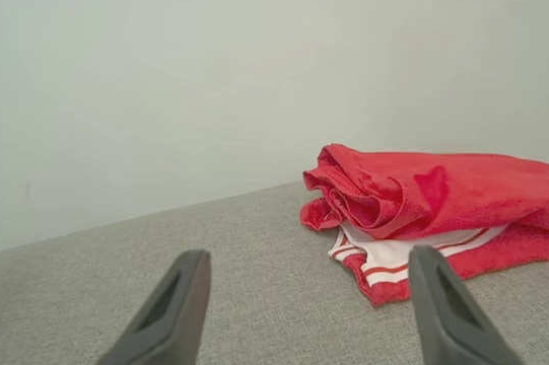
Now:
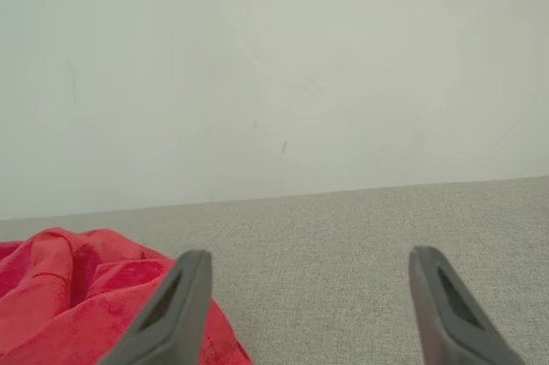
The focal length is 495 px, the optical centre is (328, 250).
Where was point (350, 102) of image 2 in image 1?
[89, 133]
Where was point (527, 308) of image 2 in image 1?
[234, 324]
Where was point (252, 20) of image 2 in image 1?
out of view
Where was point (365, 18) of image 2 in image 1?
[84, 45]
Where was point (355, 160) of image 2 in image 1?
[110, 192]
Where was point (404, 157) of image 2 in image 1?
[161, 182]
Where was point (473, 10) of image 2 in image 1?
[195, 31]
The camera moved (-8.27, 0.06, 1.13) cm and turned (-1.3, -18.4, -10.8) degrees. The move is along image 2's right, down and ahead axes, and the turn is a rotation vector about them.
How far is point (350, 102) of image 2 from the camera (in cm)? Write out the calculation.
In image 1: (89, 133)
Lens distortion: small
Corrected for the turn = (89, 133) rotated by (1.3, 18.4, 10.8) degrees = (286, 107)
Shift in x = 286 - 350 = -64 px
Pixels from centre = 286 - 328 = -42 px
Depth = (focal length * move right - pixels from centre * move ahead) / shift = (495 * (-8.27) - (-42) * 1.13) / (-64) = (-4093.65 - (-47.46)) / (-64) = -4046.19 / (-64) = 63.2 cm
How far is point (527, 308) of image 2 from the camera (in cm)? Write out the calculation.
In image 1: (234, 324)
Lens distortion: small
Corrected for the turn = (234, 324) rotated by (1.3, 18.4, 10.8) degrees = (383, 308)
Shift in x = 383 - 527 = -144 px
Pixels from centre = 383 - 328 = 55 px
Depth = (focal length * move right - pixels from centre * move ahead) / shift = (495 * (-8.27) - 55 * 1.13) / (-144) = (-4093.65 - 62.15) / (-144) = -4155.8 / (-144) = 28.9 cm
